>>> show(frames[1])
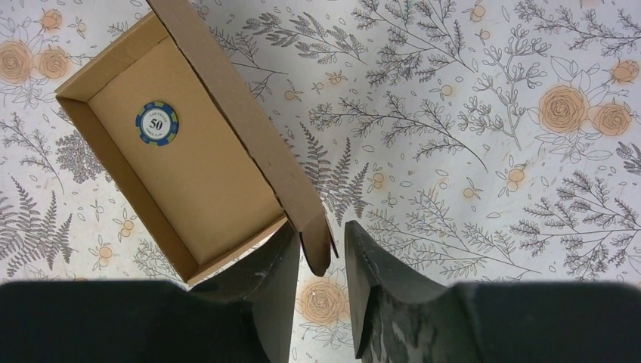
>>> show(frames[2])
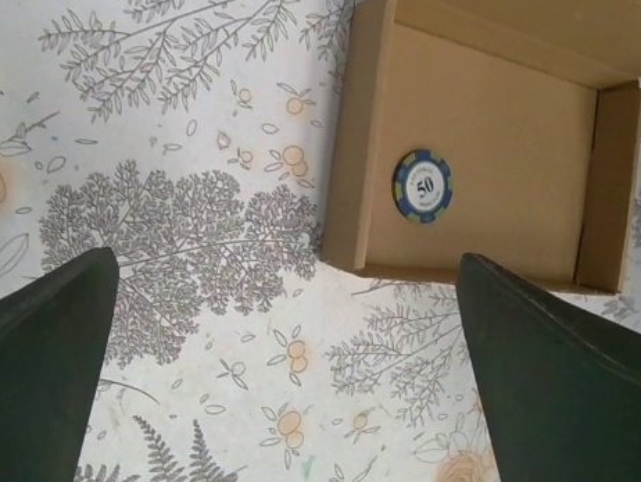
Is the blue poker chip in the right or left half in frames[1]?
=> left
